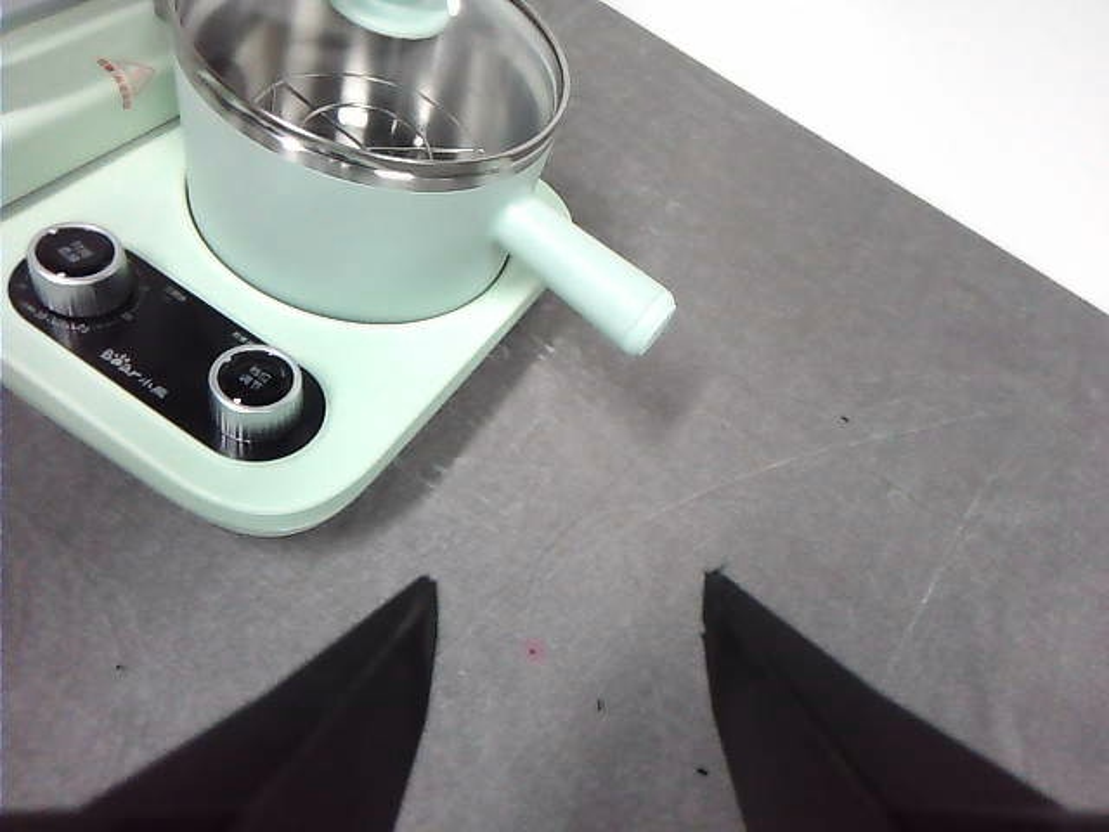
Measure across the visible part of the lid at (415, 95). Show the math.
Real size ≈ 14.2 cm
Endpoints: (201, 95), (567, 95)
Size in the image = 567 - 201 = 366 px
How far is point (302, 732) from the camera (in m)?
0.078
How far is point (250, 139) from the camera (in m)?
0.280
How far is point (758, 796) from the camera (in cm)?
9.7
